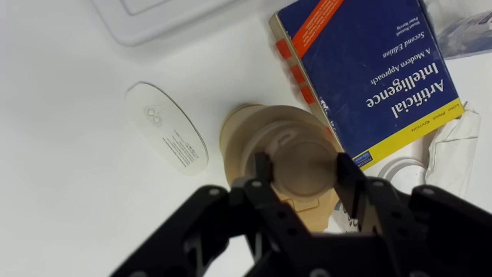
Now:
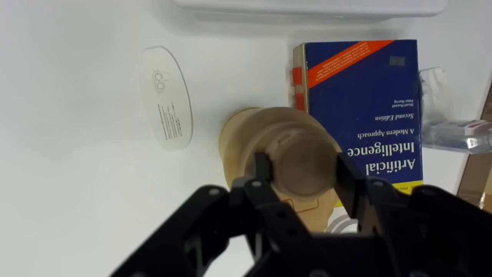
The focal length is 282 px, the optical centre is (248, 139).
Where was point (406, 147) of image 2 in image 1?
[429, 71]
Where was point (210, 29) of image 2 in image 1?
[177, 41]
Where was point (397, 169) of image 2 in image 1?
[427, 98]
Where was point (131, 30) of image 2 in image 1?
[104, 79]
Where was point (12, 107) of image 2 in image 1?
[39, 197]
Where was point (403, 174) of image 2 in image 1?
[434, 100]
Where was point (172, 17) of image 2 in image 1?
[136, 48]
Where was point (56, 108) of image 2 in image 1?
[76, 182]
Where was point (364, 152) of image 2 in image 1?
[385, 96]
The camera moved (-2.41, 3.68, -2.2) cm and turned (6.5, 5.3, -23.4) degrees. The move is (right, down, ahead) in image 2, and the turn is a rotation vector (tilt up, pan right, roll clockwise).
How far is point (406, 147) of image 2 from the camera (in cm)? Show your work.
In image 1: (429, 71)
Lens distortion: small
Corrected for the turn = (429, 71) rotated by (-6.5, -5.3, 23.4) degrees = (399, 173)
Disparity in y = 173 - 147 = 26 px
Pixels from centre = 173 - 139 = 34 px
Depth = (focal length * move down - pixels from centre * move ahead) / disparity = (282 * 3.68 - 34 * (-2.2)) / 26 = (1037.76 - (-74.8)) / 26 = 1112.56 / 26 = 42.8 cm
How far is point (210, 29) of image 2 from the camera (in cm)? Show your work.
In image 1: (177, 41)
Lens distortion: small
Corrected for the turn = (177, 41) rotated by (-6.5, -5.3, 23.4) degrees = (191, 49)
Disparity in y = 49 - 29 = 20 px
Pixels from centre = 49 - 139 = -90 px
Depth = (focal length * move down - pixels from centre * move ahead) / disparity = (282 * 3.68 - (-90) * (-2.2)) / 20 = (1037.76 - 198) / 20 = 839.76 / 20 = 42.0 cm
